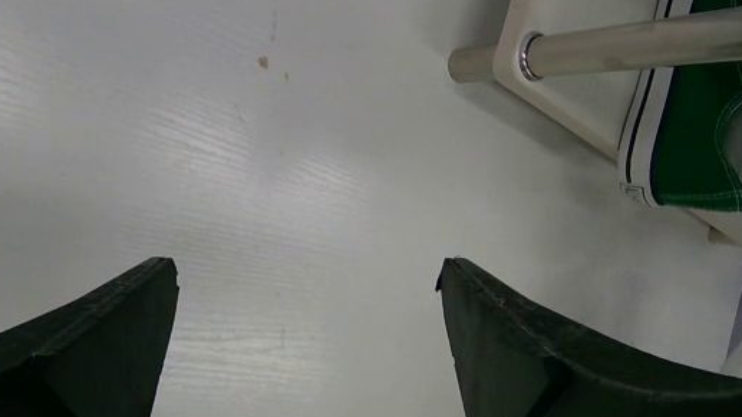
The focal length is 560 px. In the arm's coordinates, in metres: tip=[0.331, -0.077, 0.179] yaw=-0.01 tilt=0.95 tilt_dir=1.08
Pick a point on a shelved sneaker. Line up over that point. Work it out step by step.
Shelved sneaker: pixel (696, 118)
Where the gripper would land: (139, 214)
Error right in the image: about 0.354 m
Error up in the image: about 0.056 m
Image right, in the arm's axes = (cos(yaw), sin(yaw)) = (cos(-0.01), sin(-0.01)) = (1.000, -0.010)
Image up, in the arm's axes = (-sin(yaw), cos(yaw)) = (0.010, 1.000)
Move = error right * image right + error up * image up = 0.354 * (1.000, -0.010) + 0.056 * (0.010, 1.000) = (0.355, 0.052) m
New position = tip + move = (0.331, -0.077) + (0.355, 0.052) = (0.686, -0.025) m
Length of the move = sqrt(0.355^2 + 0.052^2) = 0.359 m
Lined up before the move (within 0.02 m)? 0.359 >= 0.02, so no
